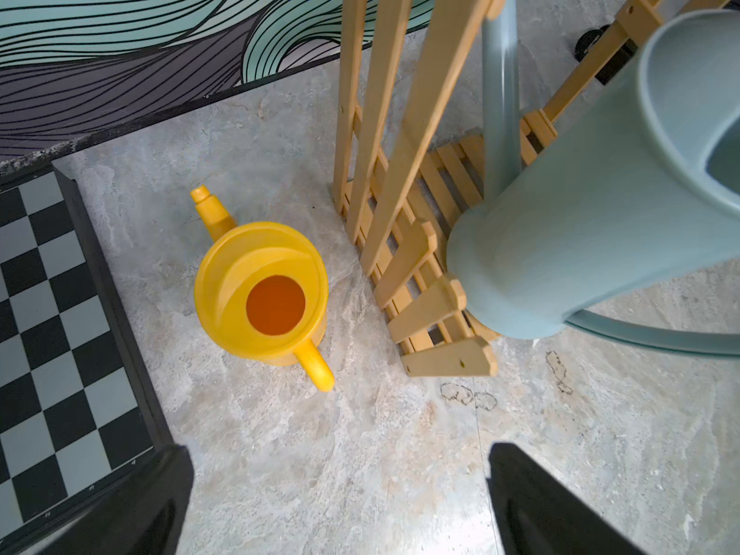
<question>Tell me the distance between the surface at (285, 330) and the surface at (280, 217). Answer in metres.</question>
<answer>~0.181 metres</answer>
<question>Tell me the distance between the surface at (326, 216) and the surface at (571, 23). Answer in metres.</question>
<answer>~0.471 metres</answer>
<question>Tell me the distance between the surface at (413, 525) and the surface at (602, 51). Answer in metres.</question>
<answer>~0.473 metres</answer>
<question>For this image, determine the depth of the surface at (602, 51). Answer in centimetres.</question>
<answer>~34.2 centimetres</answer>
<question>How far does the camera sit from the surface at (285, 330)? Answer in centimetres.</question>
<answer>~21.1 centimetres</answer>
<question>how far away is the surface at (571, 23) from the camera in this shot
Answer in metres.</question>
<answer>~0.502 metres</answer>
